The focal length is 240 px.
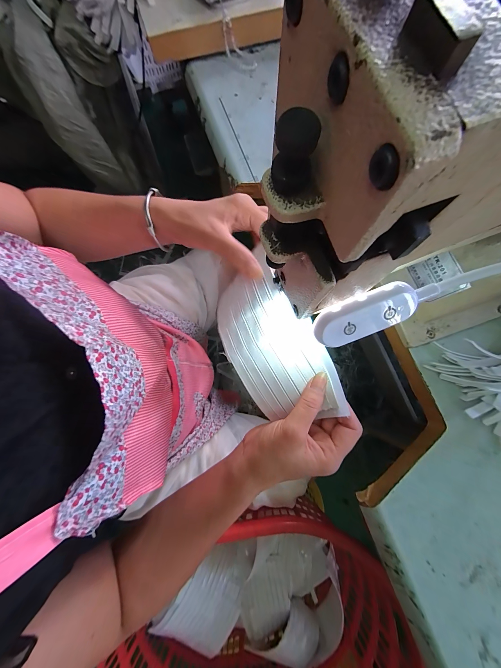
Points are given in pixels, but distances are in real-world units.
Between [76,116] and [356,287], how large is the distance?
29.78 inches

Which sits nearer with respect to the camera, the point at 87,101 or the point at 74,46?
the point at 74,46

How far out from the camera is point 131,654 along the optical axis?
1.820 ft

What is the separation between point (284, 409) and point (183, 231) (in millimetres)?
225

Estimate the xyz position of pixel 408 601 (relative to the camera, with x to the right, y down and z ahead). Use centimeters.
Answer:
(21.6, 36.5, 33.1)

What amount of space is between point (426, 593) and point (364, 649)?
432mm

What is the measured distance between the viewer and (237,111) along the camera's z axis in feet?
1.537

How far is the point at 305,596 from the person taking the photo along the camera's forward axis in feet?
2.251

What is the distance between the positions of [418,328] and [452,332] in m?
0.053

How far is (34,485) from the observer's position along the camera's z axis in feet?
0.534

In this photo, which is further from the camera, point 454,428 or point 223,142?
point 223,142

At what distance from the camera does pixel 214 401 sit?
545 mm

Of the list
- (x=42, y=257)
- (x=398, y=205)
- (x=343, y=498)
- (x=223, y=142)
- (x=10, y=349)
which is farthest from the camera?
(x=343, y=498)

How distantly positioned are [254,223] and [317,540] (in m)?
0.840

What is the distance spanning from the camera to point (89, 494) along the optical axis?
0.609 feet

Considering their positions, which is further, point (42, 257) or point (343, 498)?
point (343, 498)

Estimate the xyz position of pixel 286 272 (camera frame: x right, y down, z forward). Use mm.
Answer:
(27, -46, 180)

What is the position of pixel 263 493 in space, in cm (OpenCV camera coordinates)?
(2.5, 31.5, 47.6)

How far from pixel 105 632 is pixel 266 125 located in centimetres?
73.4

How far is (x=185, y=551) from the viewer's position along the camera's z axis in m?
0.255

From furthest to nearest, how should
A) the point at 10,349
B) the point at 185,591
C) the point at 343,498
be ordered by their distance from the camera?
1. the point at 343,498
2. the point at 185,591
3. the point at 10,349

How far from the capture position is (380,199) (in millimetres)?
62

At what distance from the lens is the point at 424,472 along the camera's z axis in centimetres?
35.2
